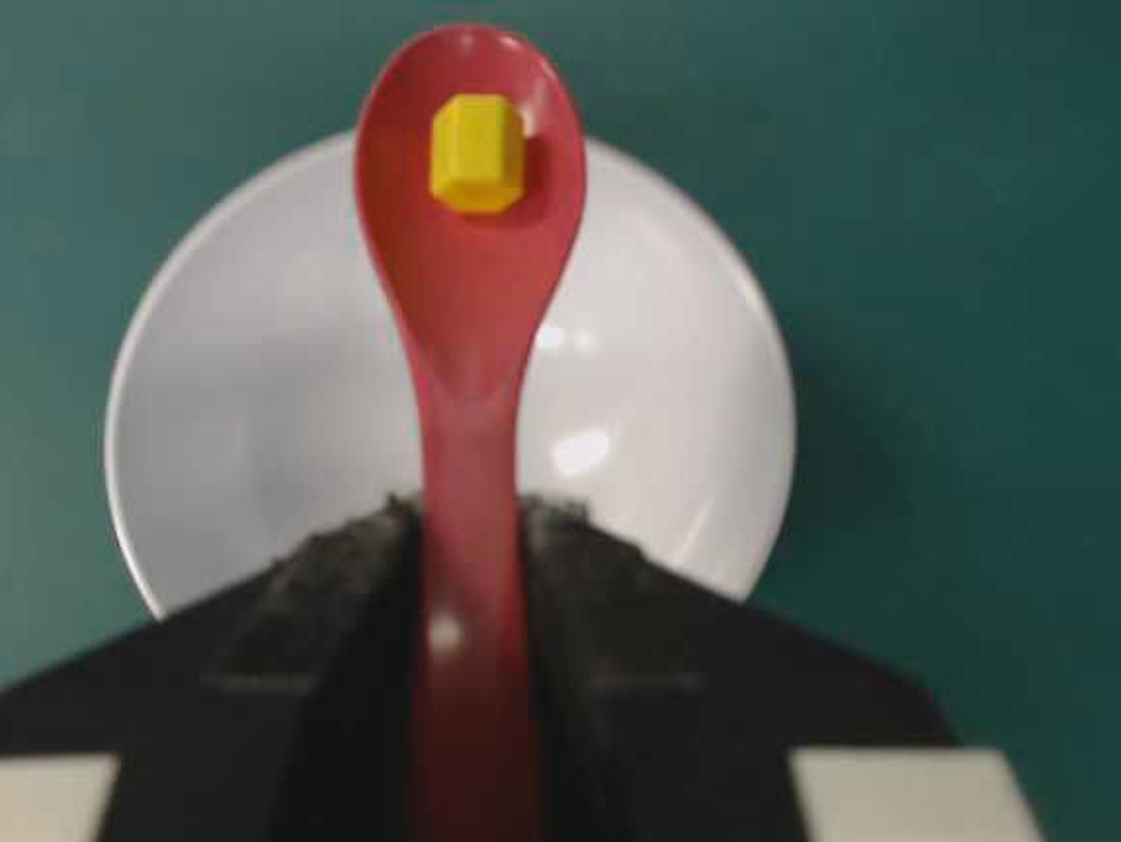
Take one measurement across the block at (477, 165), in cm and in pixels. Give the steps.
Actual size ≈ 1.4 cm
Edge pixels: (477, 94), (477, 213)
Size in pixels = 213 − 94 = 119 px
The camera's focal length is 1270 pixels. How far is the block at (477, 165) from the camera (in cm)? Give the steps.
Distance = focal length × actual size ÷ size in pixels = 1270 × 1.4 ÷ 119 = 14.9 cm
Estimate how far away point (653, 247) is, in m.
0.306
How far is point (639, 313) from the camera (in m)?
0.320
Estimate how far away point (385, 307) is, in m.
0.330
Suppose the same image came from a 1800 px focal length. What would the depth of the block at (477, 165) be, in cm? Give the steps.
Distance = focal length × actual size ÷ size in pixels = 1800 × 1.4 ÷ 119 = 21.2 cm
